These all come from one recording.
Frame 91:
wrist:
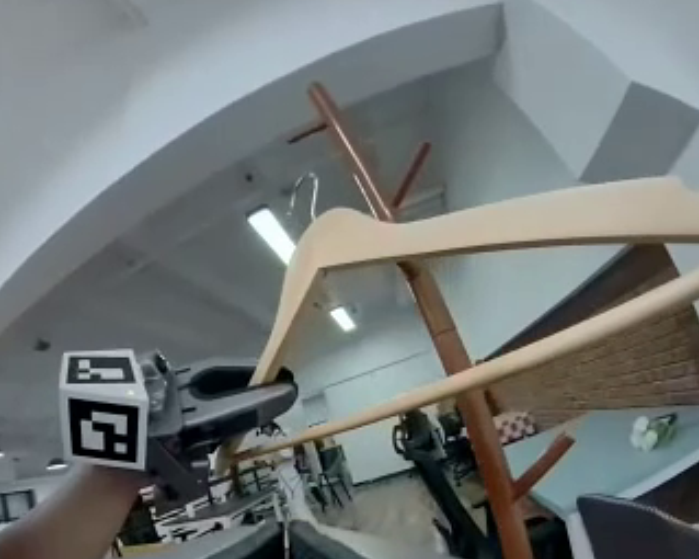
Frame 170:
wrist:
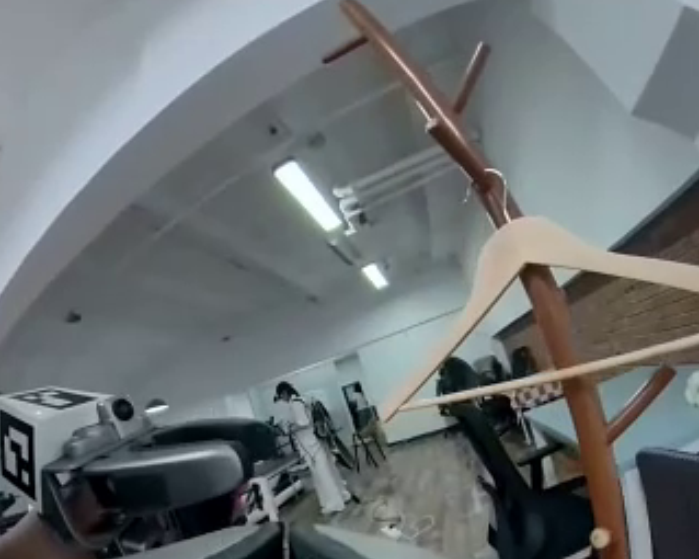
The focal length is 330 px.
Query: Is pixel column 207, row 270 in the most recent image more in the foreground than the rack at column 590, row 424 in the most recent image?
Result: no
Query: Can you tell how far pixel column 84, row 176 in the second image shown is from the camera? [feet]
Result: approx. 3.3 ft
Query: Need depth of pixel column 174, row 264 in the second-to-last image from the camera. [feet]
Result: approx. 10.2 ft
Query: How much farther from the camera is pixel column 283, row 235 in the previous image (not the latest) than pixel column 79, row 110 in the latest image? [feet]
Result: 5.4 ft
